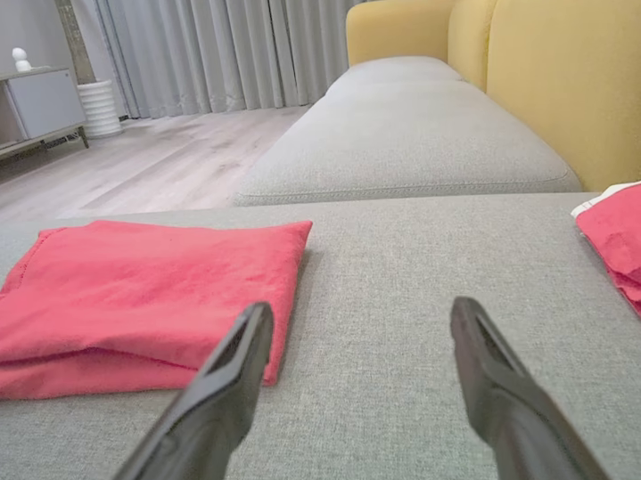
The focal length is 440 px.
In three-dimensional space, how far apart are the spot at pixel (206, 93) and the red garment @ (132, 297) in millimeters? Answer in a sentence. That's roughly 3977 millimeters.
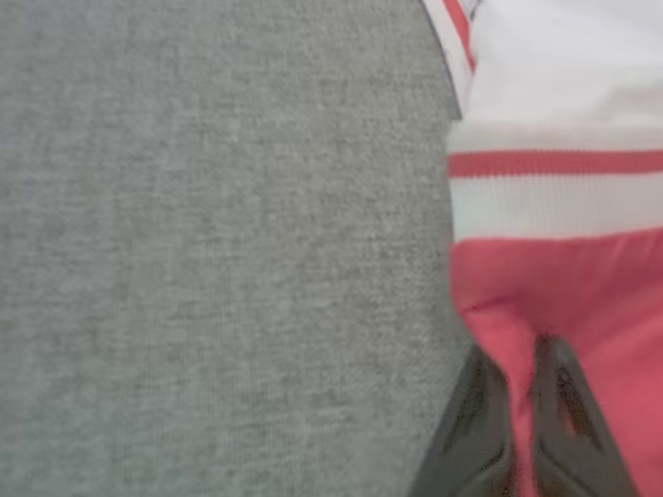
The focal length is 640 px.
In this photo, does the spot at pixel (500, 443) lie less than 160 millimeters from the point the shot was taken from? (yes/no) Yes
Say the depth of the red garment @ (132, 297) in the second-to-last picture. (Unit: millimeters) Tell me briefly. Estimated at 277 millimeters.
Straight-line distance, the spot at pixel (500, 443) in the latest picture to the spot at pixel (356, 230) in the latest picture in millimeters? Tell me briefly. Best guess: 48 millimeters.
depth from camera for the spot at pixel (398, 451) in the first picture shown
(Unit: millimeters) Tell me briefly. Close to 189 millimeters.
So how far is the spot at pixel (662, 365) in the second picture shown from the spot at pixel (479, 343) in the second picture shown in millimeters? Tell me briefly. Around 32 millimeters.
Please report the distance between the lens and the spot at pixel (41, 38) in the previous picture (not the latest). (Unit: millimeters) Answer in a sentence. I'd estimate 3182 millimeters.
